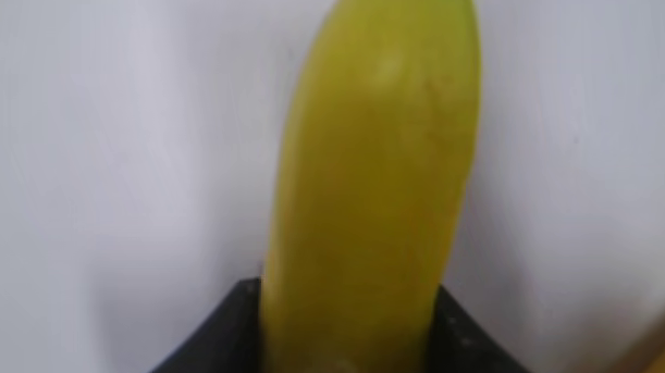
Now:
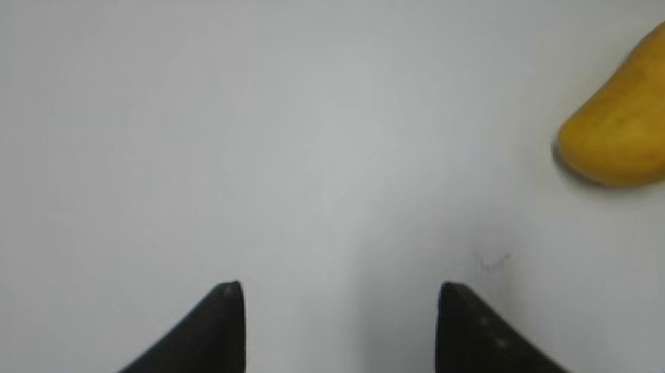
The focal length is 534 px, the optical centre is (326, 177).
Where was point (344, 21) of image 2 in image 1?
[250, 117]
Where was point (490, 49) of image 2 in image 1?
[542, 209]
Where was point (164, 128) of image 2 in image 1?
out of view
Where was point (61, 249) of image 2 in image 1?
out of view
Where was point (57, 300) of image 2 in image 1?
out of view
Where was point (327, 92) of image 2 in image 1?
[205, 265]
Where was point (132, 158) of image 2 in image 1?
out of view
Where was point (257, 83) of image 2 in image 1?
[52, 233]
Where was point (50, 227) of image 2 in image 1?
out of view
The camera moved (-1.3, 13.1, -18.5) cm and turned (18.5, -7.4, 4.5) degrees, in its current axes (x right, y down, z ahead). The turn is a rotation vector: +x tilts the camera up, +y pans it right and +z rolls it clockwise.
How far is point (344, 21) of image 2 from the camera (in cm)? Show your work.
Same point in image 1: (250, 117)
Lens distortion: small
Corrected for the turn = (250, 117) rotated by (-18.5, 7.4, -4.5) degrees = (322, 295)
Disparity in y = 295 - 21 = 274 px
Pixels from centre = 295 - 177 = 118 px
Depth = (focal length * move down - pixels from centre * move ahead) / disparity = (534 * 13.1 - 118 * (-18.5)) / 274 = (6995.4 - (-2183)) / 274 = 9178.4 / 274 = 33.5 cm
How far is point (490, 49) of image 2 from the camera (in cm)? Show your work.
Same point in image 1: (542, 209)
Lens distortion: small
Corrected for the turn = (542, 209) rotated by (-18.5, 7.4, -4.5) degrees = (657, 377)
Disparity in y = 377 - 49 = 328 px
Pixels from centre = 377 - 177 = 200 px
Depth = (focal length * move down - pixels from centre * move ahead) / disparity = (534 * 13.1 - 200 * (-18.5)) / 328 = (6995.4 - (-3700)) / 328 = 10695.4 / 328 = 32.6 cm
